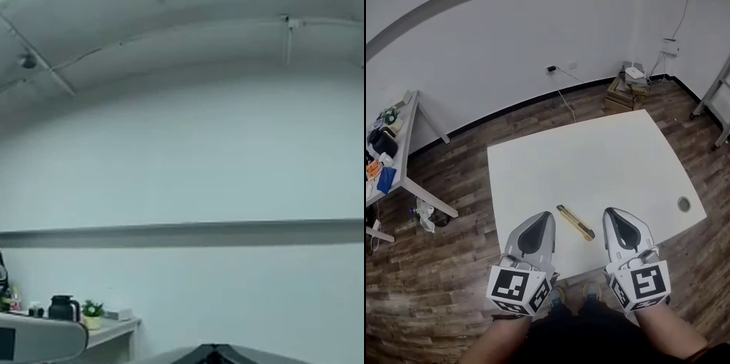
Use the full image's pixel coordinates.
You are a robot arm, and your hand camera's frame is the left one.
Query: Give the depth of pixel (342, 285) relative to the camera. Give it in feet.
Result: About 4.2 ft from the camera.
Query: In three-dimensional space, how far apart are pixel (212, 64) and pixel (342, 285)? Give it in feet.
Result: ~7.7 ft
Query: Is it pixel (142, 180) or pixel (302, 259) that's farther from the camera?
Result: Pixel (142, 180) is further.
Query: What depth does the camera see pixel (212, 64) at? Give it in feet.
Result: Roughly 7.6 ft from the viewpoint.
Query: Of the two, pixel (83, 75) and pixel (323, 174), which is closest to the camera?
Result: Going with pixel (323, 174).
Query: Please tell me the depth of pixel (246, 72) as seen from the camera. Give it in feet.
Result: It's 7.1 ft away.
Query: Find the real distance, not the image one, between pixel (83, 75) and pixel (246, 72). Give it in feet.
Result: Just about 5.6 ft.
